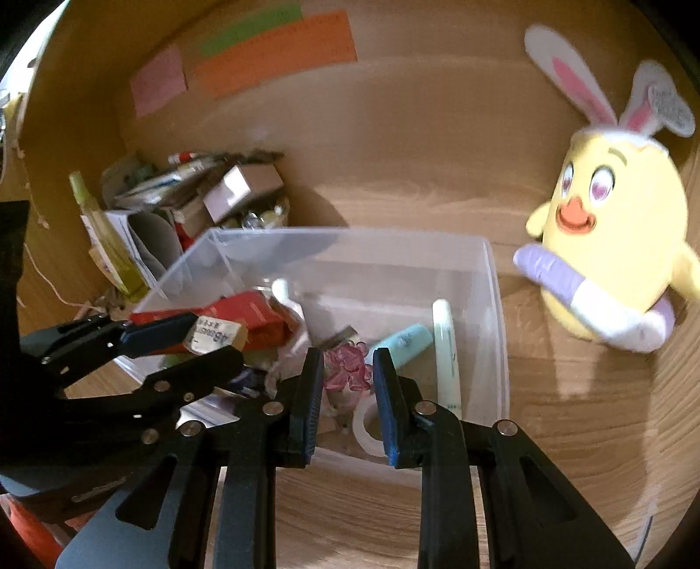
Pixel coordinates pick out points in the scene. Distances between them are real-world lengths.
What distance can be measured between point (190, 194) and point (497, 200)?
13.78 inches

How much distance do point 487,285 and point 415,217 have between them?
17.2cm

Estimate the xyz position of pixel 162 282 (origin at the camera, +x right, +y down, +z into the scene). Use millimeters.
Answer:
(-159, -7, 195)

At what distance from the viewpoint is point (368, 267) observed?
0.222 m

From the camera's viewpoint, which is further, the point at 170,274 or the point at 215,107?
the point at 215,107

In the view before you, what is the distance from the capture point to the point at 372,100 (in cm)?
22.4

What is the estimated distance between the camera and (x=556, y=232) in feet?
0.522

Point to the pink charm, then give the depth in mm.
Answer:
[347,365], 127 mm

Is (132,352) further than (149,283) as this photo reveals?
No

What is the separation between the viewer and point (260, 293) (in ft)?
0.772

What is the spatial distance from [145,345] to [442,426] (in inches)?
6.09

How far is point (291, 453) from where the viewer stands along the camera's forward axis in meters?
0.065

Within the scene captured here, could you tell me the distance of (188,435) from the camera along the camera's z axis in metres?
0.061

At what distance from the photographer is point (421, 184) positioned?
273 mm

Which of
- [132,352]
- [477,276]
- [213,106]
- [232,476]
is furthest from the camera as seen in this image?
[213,106]

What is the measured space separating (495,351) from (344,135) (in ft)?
0.843

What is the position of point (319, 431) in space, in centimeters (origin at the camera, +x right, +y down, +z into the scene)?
(-1.7, 9.4, 16.3)

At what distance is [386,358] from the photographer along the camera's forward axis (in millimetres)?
110

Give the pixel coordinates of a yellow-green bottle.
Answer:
(104,231)
